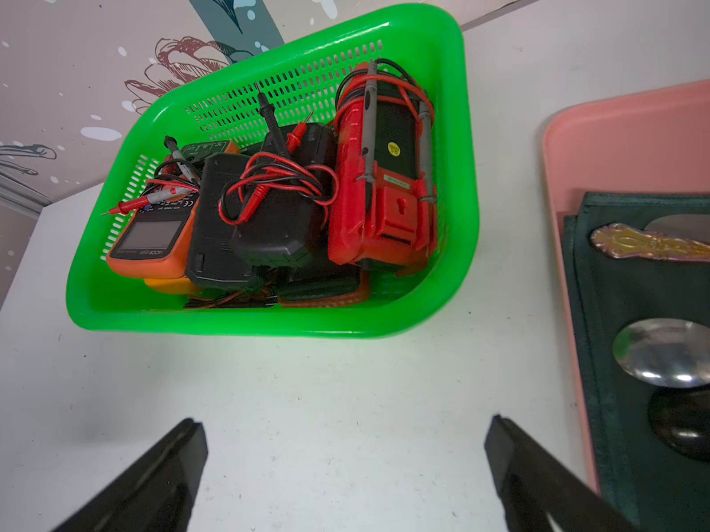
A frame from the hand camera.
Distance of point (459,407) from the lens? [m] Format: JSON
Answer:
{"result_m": 0.226}
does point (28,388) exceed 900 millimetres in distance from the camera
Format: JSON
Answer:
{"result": false}
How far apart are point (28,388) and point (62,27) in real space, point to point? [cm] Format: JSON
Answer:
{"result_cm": 45.6}
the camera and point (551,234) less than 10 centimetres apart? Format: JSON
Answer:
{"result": false}
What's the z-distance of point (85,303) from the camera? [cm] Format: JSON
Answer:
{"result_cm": 26.9}
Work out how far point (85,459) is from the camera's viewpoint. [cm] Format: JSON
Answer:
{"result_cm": 32.2}
